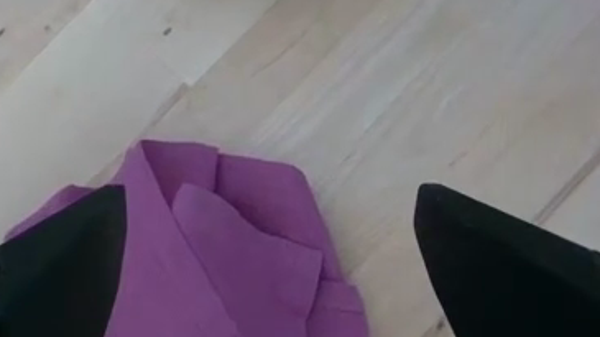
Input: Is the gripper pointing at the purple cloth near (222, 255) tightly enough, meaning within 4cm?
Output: no
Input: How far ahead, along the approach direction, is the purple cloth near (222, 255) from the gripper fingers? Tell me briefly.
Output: 11.2cm or so.
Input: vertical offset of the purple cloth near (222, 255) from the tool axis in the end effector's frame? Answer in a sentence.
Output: Move 8.7cm down.
